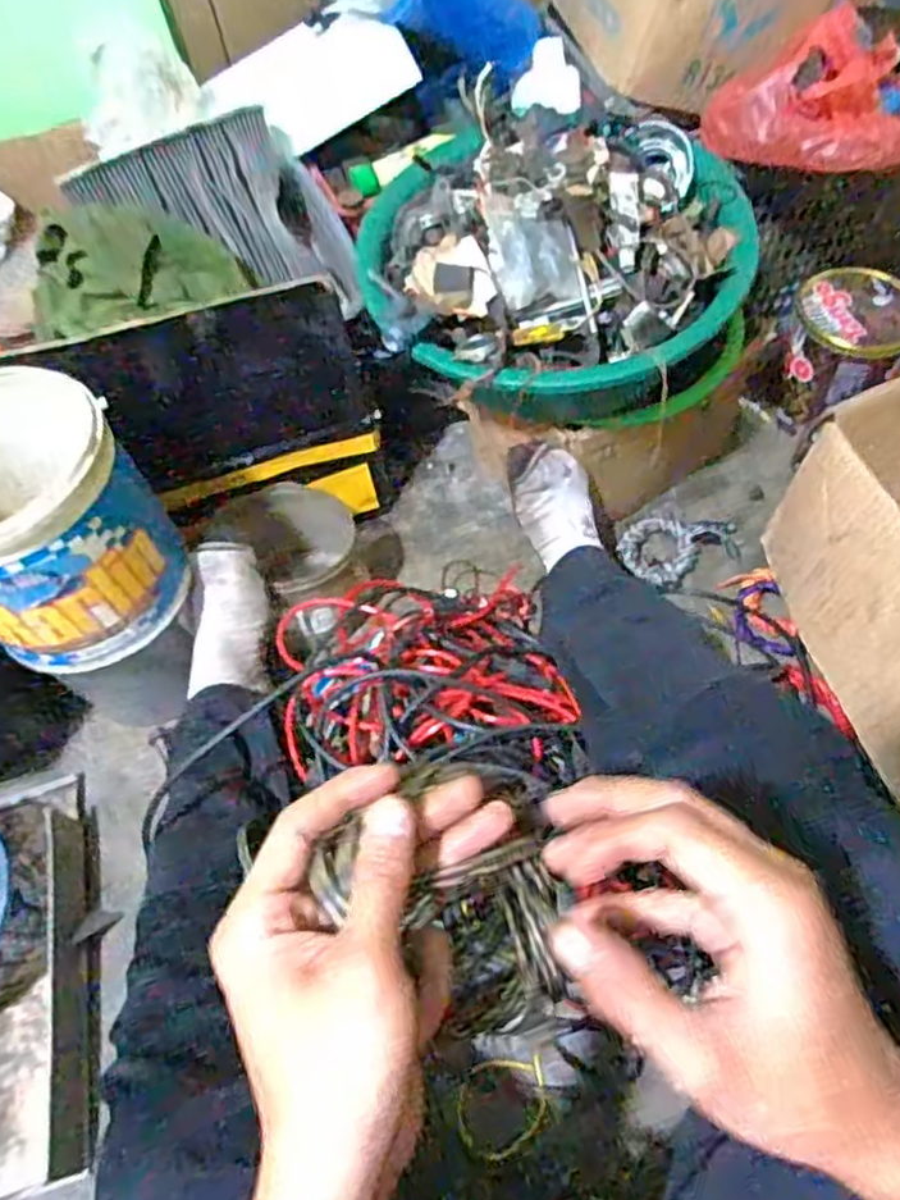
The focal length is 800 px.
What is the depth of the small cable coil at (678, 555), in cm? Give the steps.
Opposite edges: (616, 552), (739, 552)
True span ≈ 14.2 cm
Span in pixels = 739 − 616 = 123 px
Distance = focal length × true span ÷ span in pixels = 800 × 14.2 ÷ 123 = 92.4 cm
